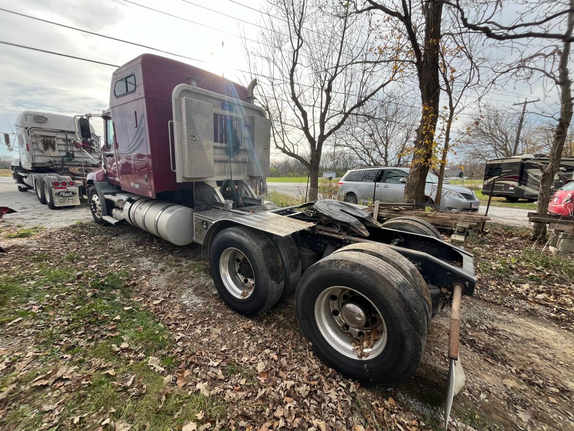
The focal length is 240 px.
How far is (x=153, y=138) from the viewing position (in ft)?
15.0

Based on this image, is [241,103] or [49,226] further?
[49,226]

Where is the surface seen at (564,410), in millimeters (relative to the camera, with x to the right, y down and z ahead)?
(2391, 1680, 2111)

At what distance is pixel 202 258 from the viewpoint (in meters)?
3.94

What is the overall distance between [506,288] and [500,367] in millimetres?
2287

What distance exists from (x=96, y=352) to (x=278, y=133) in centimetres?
991

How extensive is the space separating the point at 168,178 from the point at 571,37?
8.06 metres

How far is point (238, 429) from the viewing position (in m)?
1.91

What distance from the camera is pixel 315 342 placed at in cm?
251

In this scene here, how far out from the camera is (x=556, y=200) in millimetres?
6902

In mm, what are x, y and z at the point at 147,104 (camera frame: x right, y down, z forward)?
(-2531, -2003, 4438)

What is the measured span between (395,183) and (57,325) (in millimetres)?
10669

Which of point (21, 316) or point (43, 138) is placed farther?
point (43, 138)

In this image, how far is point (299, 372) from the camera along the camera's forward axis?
8.02 ft

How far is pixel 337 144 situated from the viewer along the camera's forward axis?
17875mm

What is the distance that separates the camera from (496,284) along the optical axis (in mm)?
4352

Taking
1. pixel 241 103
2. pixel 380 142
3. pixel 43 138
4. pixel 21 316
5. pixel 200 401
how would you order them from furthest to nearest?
pixel 380 142
pixel 43 138
pixel 241 103
pixel 21 316
pixel 200 401

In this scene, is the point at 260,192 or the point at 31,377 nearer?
the point at 31,377

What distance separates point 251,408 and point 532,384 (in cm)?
269

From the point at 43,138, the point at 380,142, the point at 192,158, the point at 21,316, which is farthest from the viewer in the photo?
the point at 380,142

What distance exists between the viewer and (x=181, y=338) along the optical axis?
9.39 feet

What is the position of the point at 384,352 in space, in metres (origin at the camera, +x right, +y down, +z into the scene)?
(0.83, 1.17, 2.10)

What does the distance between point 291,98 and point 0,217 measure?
29.1 feet
